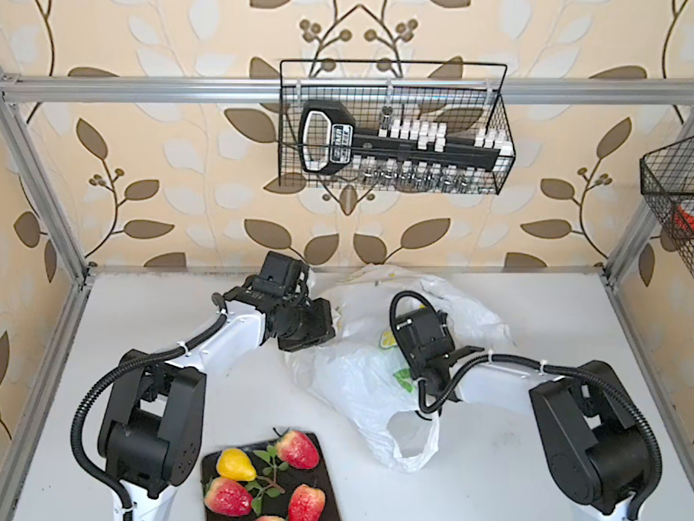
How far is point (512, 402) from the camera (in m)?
0.654
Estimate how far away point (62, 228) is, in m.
1.165
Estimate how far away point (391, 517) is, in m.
0.893
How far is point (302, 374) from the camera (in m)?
0.980
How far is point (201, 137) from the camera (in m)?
1.019
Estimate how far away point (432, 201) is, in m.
1.132
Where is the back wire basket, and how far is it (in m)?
(334, 138), 0.856 m
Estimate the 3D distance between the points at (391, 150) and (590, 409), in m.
0.476
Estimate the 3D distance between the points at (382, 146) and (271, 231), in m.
0.389
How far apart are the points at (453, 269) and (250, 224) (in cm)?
45.8
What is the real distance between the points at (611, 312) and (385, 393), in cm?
60.4
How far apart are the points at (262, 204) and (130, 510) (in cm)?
70.3
